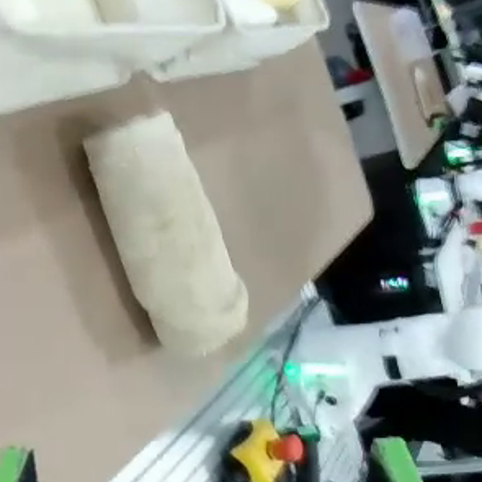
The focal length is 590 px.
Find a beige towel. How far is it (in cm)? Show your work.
Pixel: (183, 276)
Edge pixels: (121, 125), (214, 350)
Size in pixels = √((214 − 121)² + (350 − 125)²) = 243 px
Real size ≈ 20.3 cm
Distance = focal length × real size ÷ size in pixels = 590 × 20.3 ÷ 243 = 49.3 cm
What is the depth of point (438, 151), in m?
2.22
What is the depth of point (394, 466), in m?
0.12
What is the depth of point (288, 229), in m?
0.80
